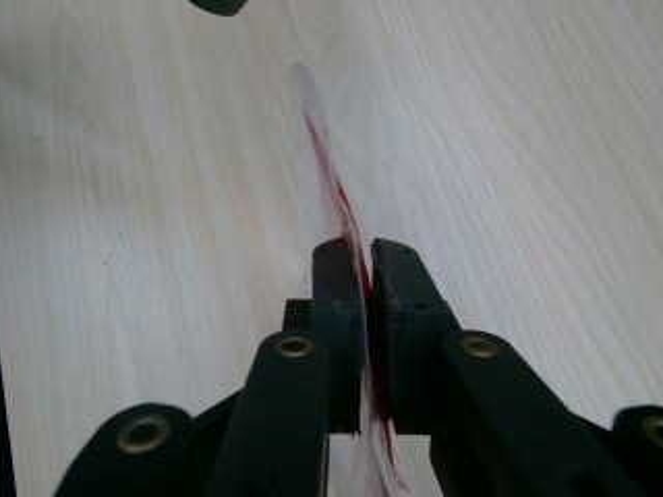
1. i need the depth for the point at <75, 230>
roughly 27.2 centimetres
2. Estimate how far from the lens the point at <104, 98> is.
roughly 29.5 centimetres
3. what is distance of the point at <384, 34> to the camera
roughly 32.5 centimetres
4. Could you work out the distance between the point at <75, 230> and the point at <626, 210>?
roughly 35.9 centimetres
5. Find the depth of the point at <270, 172>.
roughly 29.2 centimetres
6. What distance is the point at <626, 210> from the camera at?
roughly 30.7 centimetres
